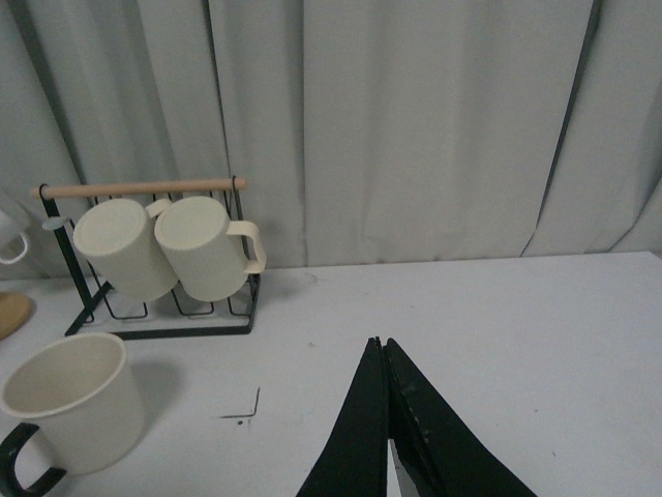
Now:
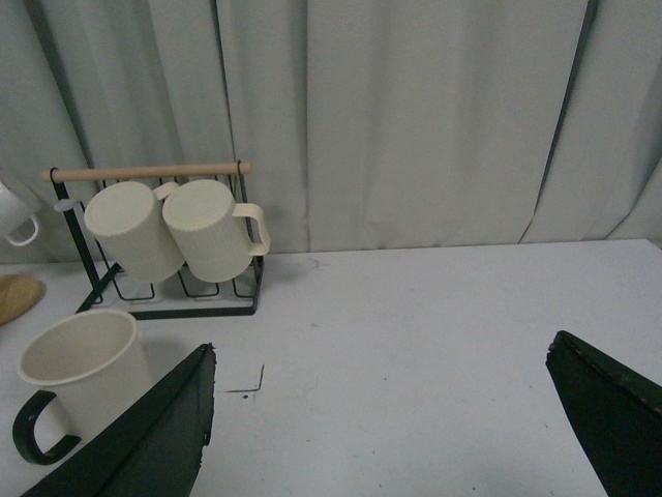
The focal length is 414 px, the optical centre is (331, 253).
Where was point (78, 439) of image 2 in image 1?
[63, 472]
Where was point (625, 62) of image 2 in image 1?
[628, 74]
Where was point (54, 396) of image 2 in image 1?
[37, 428]
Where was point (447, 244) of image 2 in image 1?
[447, 258]
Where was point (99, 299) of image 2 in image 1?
[90, 318]
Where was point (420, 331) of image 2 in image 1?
[421, 351]
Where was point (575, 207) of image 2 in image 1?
[578, 220]
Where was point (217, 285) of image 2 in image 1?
[212, 303]
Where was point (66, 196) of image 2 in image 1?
[56, 213]
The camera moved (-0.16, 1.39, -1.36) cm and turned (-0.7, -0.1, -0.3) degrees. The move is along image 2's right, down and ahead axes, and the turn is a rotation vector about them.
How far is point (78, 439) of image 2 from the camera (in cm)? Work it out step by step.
Same point in image 1: (63, 472)
Lens distortion: small
Corrected for the turn = (63, 472) rotated by (0.7, 0.1, 0.3) degrees = (65, 464)
Disparity in y = 464 - 439 = 25 px
Pixels from centre = 464 - 253 = 211 px
Depth = (focal length × move down - pixels from centre × move ahead) / disparity = (414 × 1.39 - 211 × (-1.36)) / 25 = (575.46 - (-286.96)) / 25 = 862.42 / 25 = 34.5 cm
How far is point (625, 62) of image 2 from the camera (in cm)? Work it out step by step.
Same point in image 1: (628, 74)
Lens distortion: small
Corrected for the turn = (628, 74) rotated by (0.7, 0.1, 0.3) degrees = (632, 69)
Disparity in x = 632 - 625 = 7 px, too small to triangulate
Depth ≈ 47.9 cm
